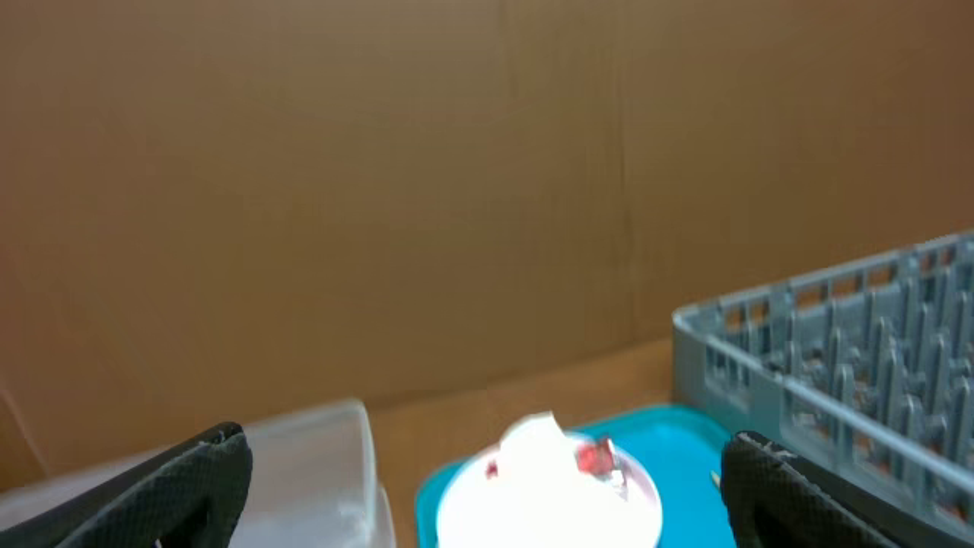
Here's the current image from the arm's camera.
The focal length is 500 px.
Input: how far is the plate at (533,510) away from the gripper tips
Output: ~358 millimetres.
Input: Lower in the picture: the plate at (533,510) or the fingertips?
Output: The plate at (533,510).
